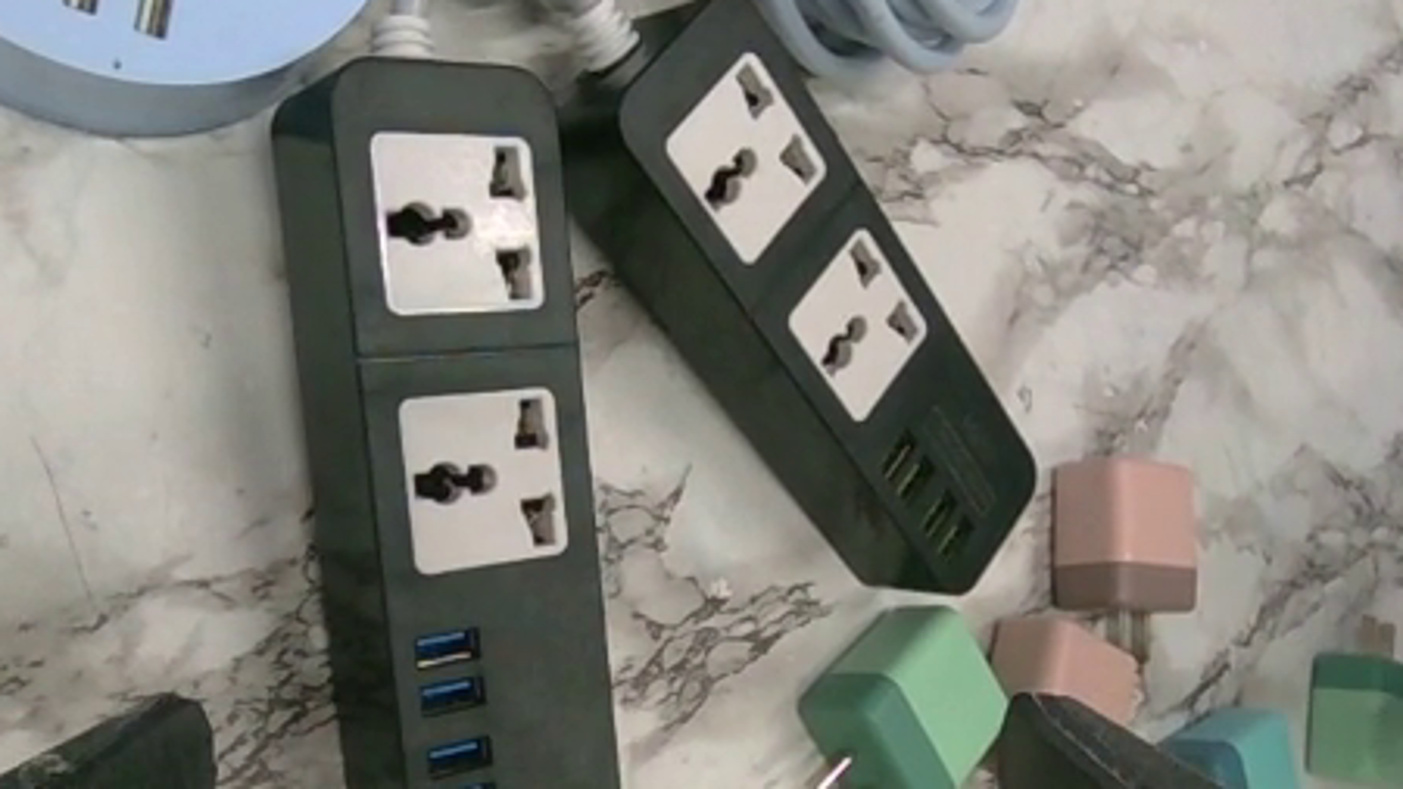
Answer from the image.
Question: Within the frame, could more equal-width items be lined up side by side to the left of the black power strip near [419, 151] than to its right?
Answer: no

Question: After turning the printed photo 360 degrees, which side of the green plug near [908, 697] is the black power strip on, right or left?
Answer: left

